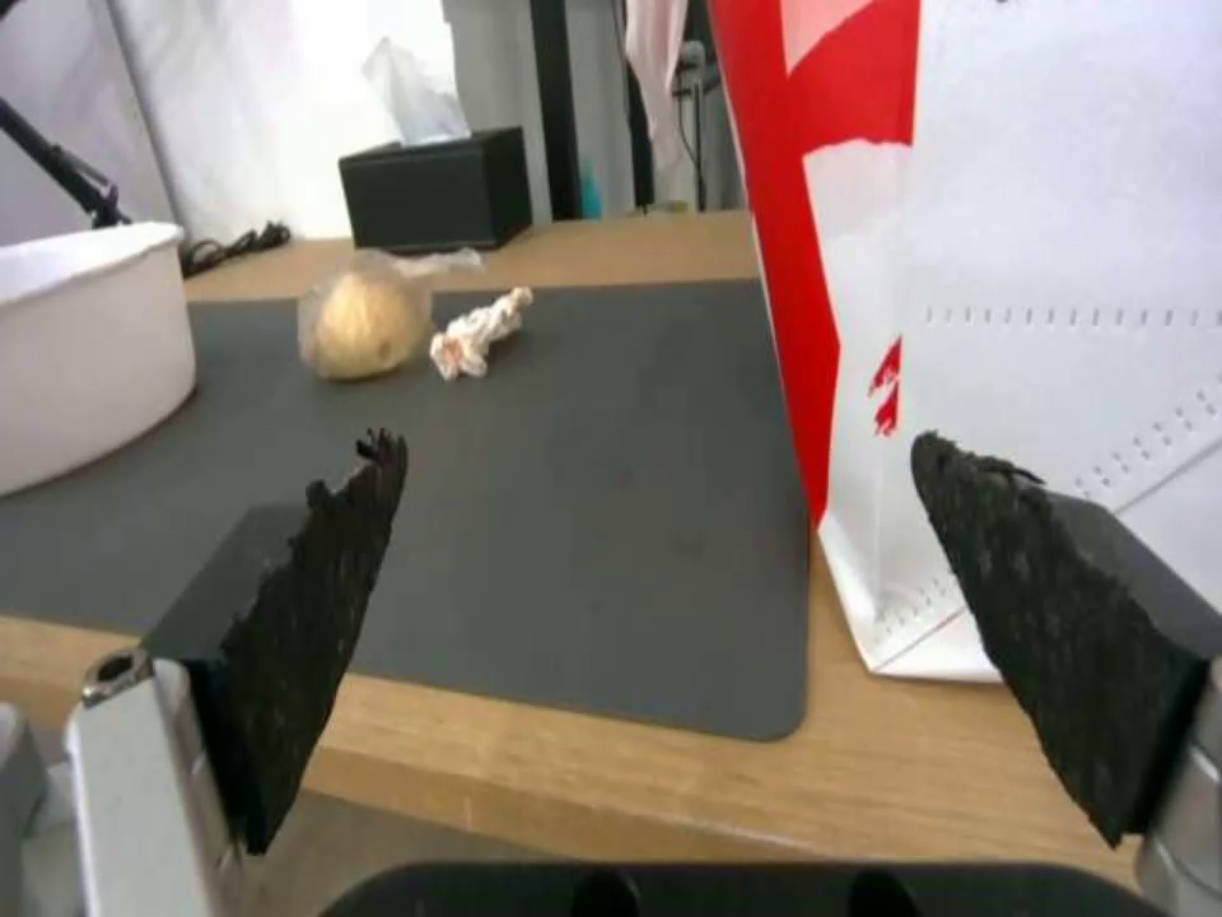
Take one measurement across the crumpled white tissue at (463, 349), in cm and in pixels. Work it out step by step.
Actual span ≈ 7.4 cm
Opposite edges: (433, 365), (520, 320)
Apparent span = sqrt((520 - 433)^2 + (365 - 320)^2) = 98 px
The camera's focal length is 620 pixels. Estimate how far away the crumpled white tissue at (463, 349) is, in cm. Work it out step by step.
Depth = focal length * actual span / apparent span = 620 * 7.4 / 98 = 46.8 cm
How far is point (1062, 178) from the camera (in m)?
0.153
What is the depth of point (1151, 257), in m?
0.152
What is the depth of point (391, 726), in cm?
22.0
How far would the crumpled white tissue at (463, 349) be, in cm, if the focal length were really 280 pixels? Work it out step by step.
Depth = focal length * actual span / apparent span = 280 * 7.4 / 98 = 21.1 cm
